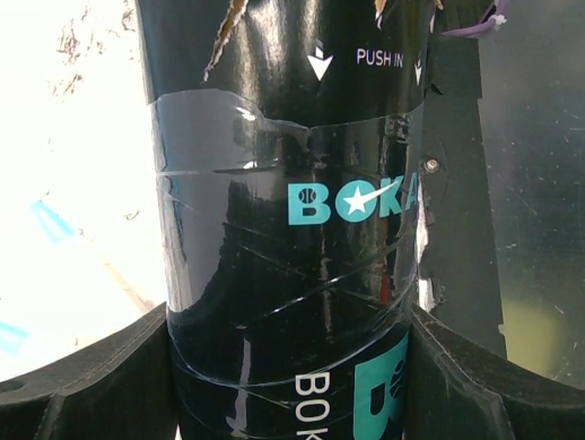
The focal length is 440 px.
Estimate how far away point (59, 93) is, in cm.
36.8
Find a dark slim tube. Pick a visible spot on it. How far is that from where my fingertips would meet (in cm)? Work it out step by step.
Where the fingertips would meet: at (293, 306), depth ≈ 14.9 cm
Dark slim tube: at (288, 152), depth ≈ 7.8 cm
Ahead = object depth - fingertip depth = 7.8 - 14.9 = -7.1 cm
Right of the fingertips ≈ 0.2 cm
Down from the fingertips ≈ -3.6 cm
Straight-line distance = sqrt(ahead^2 + right^2 + down^2) = sqrt((-7.1)^2 + 0.2^2 + (-3.6)^2) = 8.0 cm
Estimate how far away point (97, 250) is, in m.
0.328
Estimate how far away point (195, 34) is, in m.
0.075
